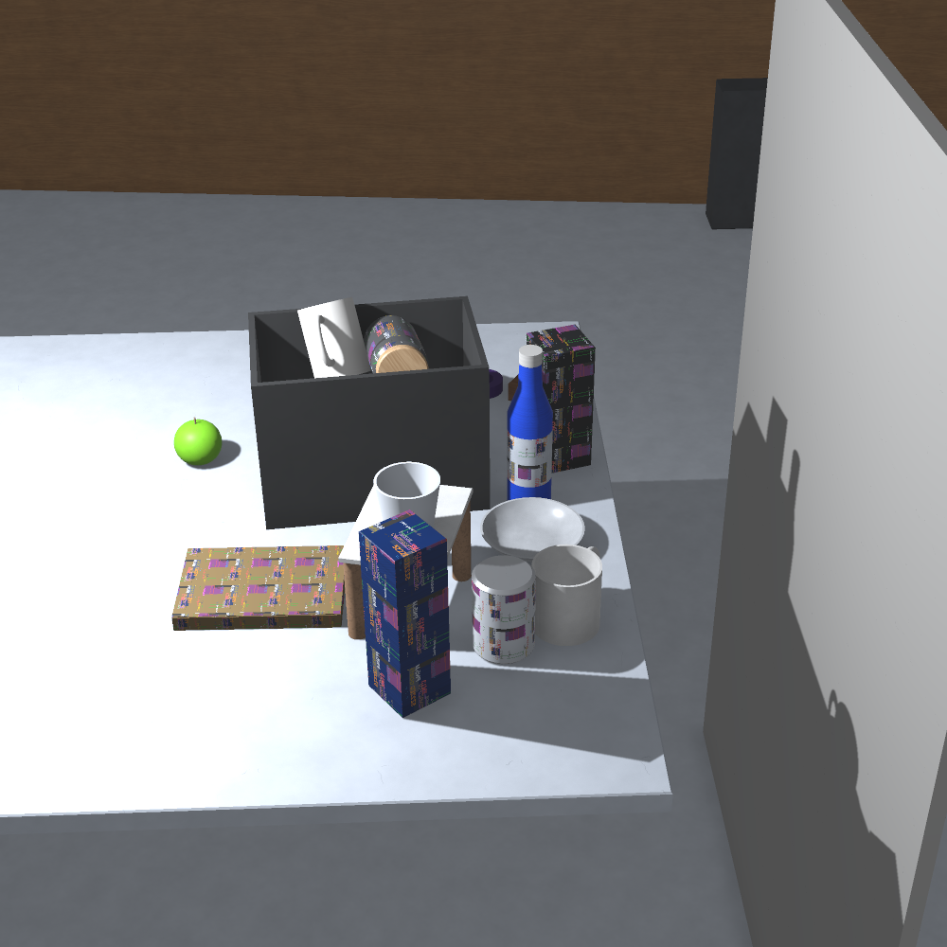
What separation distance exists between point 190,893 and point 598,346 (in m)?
2.167

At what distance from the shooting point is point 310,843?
9.120 ft

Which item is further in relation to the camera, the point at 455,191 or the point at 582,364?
the point at 455,191

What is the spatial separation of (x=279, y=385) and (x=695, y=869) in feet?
4.386

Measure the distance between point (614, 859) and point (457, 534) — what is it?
111.3cm

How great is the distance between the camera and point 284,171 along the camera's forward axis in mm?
5206

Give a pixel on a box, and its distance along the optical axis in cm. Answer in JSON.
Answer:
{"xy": [568, 392], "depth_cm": 203.8}

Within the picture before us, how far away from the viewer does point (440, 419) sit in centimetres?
194.3

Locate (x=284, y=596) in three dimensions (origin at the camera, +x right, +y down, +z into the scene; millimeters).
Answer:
(-231, 150, 1848)

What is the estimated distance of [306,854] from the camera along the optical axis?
2757mm

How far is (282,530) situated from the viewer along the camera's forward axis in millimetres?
1997

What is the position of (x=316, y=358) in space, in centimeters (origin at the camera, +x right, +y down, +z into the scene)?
(-20.9, -15.3, 200.6)

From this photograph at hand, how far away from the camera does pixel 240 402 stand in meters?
2.273

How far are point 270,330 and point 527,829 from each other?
1.198m

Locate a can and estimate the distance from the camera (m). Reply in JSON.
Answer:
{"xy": [503, 609], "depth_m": 1.719}

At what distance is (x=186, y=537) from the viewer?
1.987 meters

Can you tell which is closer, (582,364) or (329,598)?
(329,598)

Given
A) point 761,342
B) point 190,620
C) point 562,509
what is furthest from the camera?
point 761,342

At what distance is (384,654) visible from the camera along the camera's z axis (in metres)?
1.675
